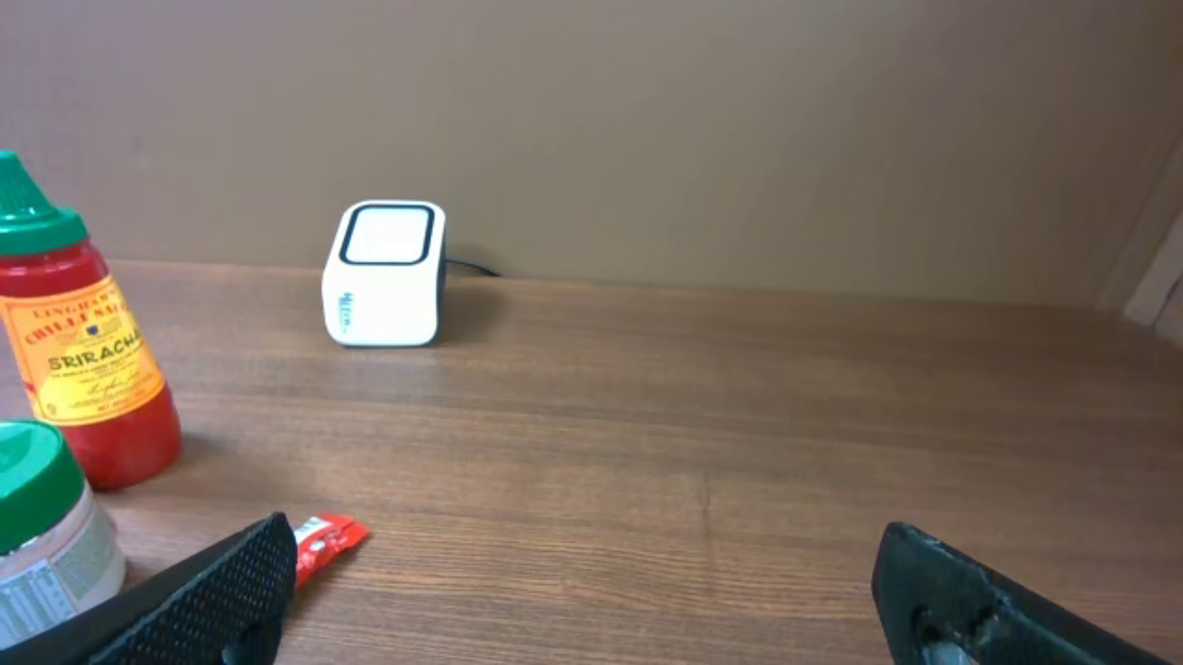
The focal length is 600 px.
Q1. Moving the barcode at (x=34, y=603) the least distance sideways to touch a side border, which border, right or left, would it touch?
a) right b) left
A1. b

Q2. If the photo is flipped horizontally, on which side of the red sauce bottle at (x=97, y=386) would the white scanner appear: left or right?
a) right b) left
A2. b

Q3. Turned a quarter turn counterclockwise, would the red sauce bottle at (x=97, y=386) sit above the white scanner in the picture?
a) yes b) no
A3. b

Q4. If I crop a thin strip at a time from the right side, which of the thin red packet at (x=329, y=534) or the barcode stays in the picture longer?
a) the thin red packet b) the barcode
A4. b

